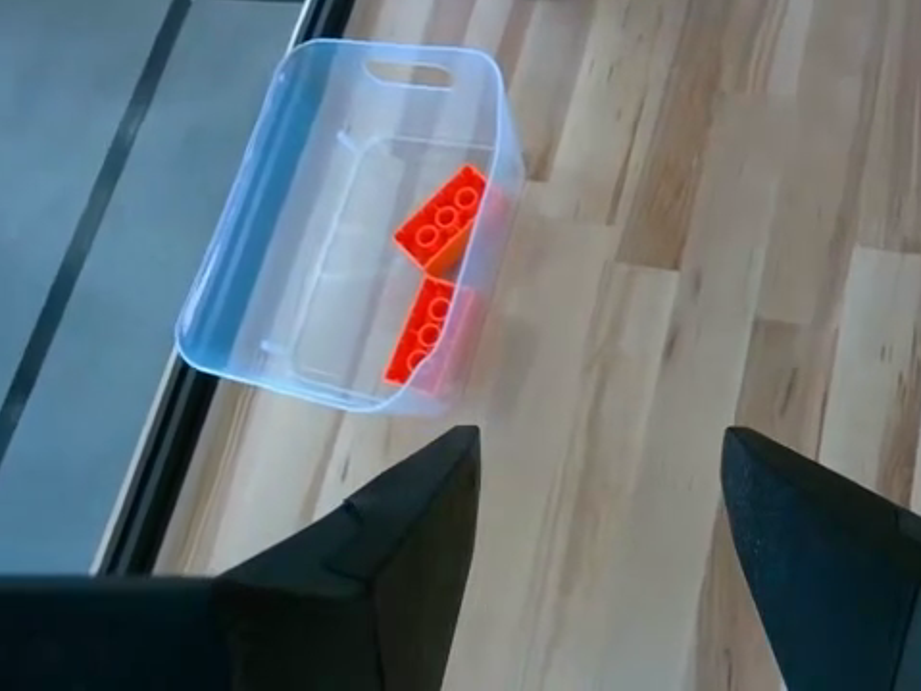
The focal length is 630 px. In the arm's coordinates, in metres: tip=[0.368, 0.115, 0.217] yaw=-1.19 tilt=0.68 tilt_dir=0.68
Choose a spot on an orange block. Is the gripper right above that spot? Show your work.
Orange block: pixel (431, 235)
Going straight down, the gripper lands at: (680, 511)
Offset right in the image ~ -0.134 m
Offset up in the image ~ 0.158 m
Image right, in the arm's axes = (cos(yaw), sin(yaw)) = (cos(-1.19), sin(-1.19)) = (0.372, -0.928)
Image up, in the arm's axes = (-sin(yaw), cos(yaw)) = (0.928, 0.372)
Move = offset right * image right + offset up * image up = -0.134 * (0.372, -0.928) + 0.158 * (0.928, 0.372) = (0.097, 0.183) m
New position = tip + move = (0.368, 0.115) + (0.097, 0.183) = (0.465, 0.298) m
Length of the move = sqrt(0.097**2 + 0.183**2) = 0.207 m
Lined up (within 0.02 m)? 0.207 >= 0.02, so no
